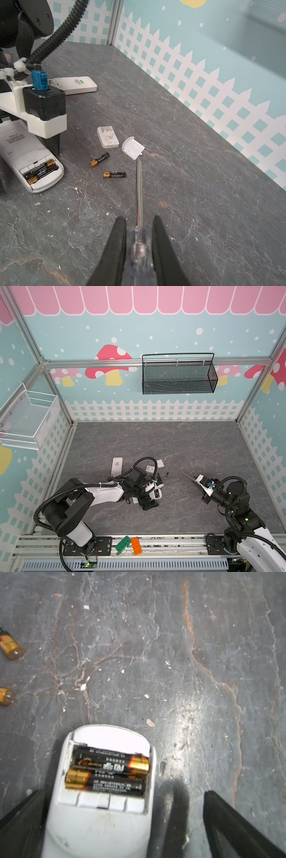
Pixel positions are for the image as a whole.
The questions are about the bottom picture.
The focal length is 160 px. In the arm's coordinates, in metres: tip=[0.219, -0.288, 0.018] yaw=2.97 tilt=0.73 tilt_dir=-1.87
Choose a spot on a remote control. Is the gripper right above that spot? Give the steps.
Remote control: pixel (99, 819)
Going straight down, the gripper lands at: (122, 802)
Offset right in the picture ≈ -0.012 m
Offset up in the picture ≈ -0.004 m
Picture right, in the arm's axes = (cos(yaw), sin(yaw)) = (cos(2.97), sin(2.97)) = (-0.985, 0.171)
Picture up, in the arm's axes = (-sin(yaw), cos(yaw)) = (-0.171, -0.985)
Move = offset right * picture right + offset up * picture up = -0.012 * (-0.985, 0.171) + (-0.004) * (-0.171, -0.985) = (0.013, 0.002) m
New position = tip + move = (0.219, -0.288) + (0.013, 0.002) = (0.232, -0.286) m
Distance to move = sqrt(0.013^2 + 0.002^2) = 0.013 m
Lined up (within 0.02 m)? 0.013 < 0.02, so yes
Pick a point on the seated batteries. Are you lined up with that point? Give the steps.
Seated batteries: pixel (109, 764)
Going straight down, the gripper lands at: (122, 802)
Offset right in the picture ≈ -0.008 m
Offset up in the picture ≈ 0.021 m
Picture right, in the arm's axes = (cos(yaw), sin(yaw)) = (cos(2.97), sin(2.97)) = (-0.985, 0.171)
Picture up, in the arm's axes = (-sin(yaw), cos(yaw)) = (-0.171, -0.985)
Move = offset right * picture right + offset up * picture up = -0.008 * (-0.985, 0.171) + 0.021 * (-0.171, -0.985) = (0.004, -0.022) m
New position = tip + move = (0.219, -0.288) + (0.004, -0.022) = (0.223, -0.310) m
Distance to move = sqrt(0.004^2 + (-0.022)^2) = 0.022 m
Lined up (within 0.02 m)? 0.022 >= 0.02, so no
